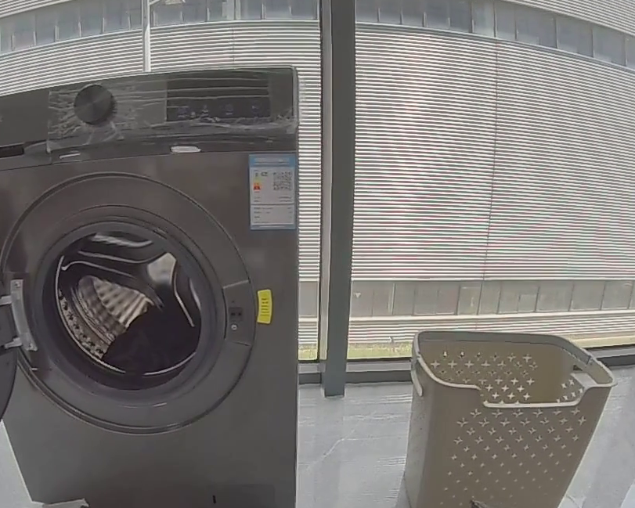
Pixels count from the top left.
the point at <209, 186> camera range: 57.7 centimeters.
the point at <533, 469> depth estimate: 67.8 centimeters.
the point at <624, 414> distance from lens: 111.5 centimeters.
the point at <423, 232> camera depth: 129.8 centimeters.
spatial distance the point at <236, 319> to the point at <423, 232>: 83.4 centimeters.
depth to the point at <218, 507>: 70.0 centimeters.
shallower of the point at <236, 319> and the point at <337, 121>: The point at <236, 319>.
